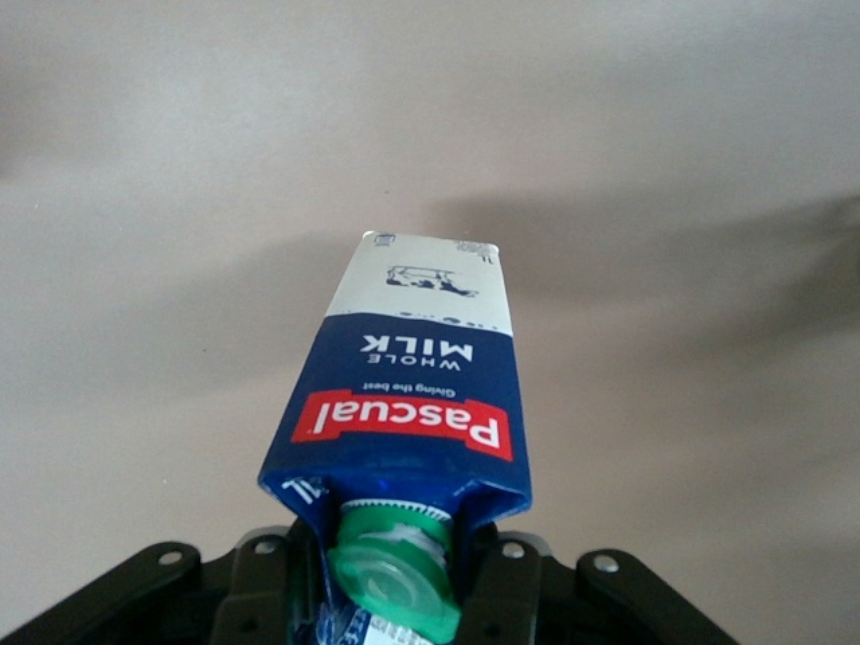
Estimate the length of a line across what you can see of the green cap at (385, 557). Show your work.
True span ≈ 3.0 cm
Edge pixels: (337, 535), (451, 588)
Span in the image = √((451 − 337)² + (588 − 535)²) = 126 px
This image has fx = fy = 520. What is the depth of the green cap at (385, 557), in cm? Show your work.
Depth = focal length × true span ÷ span in the image = 520 × 3.0 ÷ 126 = 12.4 cm
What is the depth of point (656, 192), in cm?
39.2
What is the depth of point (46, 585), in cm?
55.0
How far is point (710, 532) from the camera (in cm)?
53.3
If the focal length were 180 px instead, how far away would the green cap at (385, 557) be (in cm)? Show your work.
Depth = focal length × true span ÷ span in the image = 180 × 3.0 ÷ 126 = 4.3 cm
